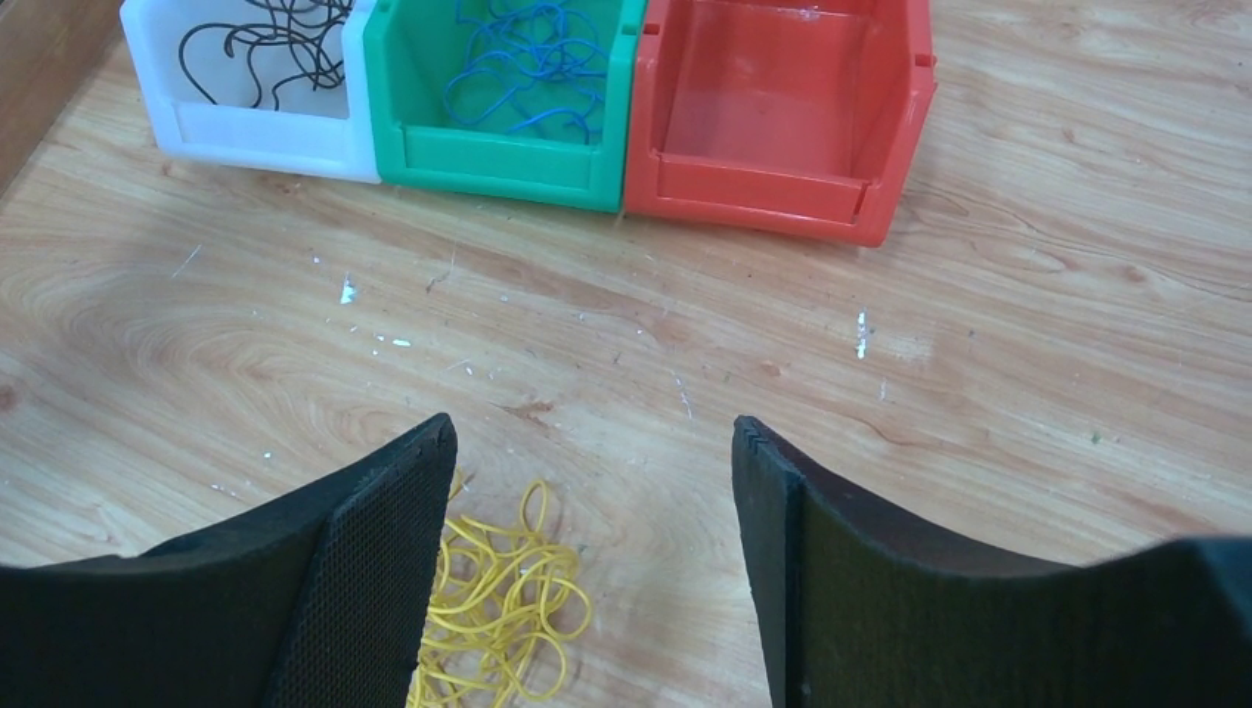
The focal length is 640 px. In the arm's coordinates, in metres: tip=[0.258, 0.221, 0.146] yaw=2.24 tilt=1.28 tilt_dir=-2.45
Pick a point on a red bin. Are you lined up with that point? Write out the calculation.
Red bin: at (766, 185)
Going straight down, the gripper lands at: (623, 521)
Gap right in the picture ≈ 0.066 m
Gap up in the picture ≈ 0.139 m
Picture right, in the arm's axes = (cos(yaw), sin(yaw)) = (cos(2.24), sin(2.24)) = (-0.620, 0.784)
Picture up, in the arm's axes = (-sin(yaw), cos(yaw)) = (-0.784, -0.620)
Move = gap right × picture right + gap up × picture up = 0.066 × (-0.620, 0.784) + 0.139 × (-0.784, -0.620) = (-0.150, -0.034) m
New position = tip + move = (0.258, 0.221) + (-0.150, -0.034) = (0.108, 0.187) m
Distance to move = √((-0.150)² + (-0.034)²) = 0.154 m
Lined up (within 0.02 m)? 0.154 ≥ 0.02, so no
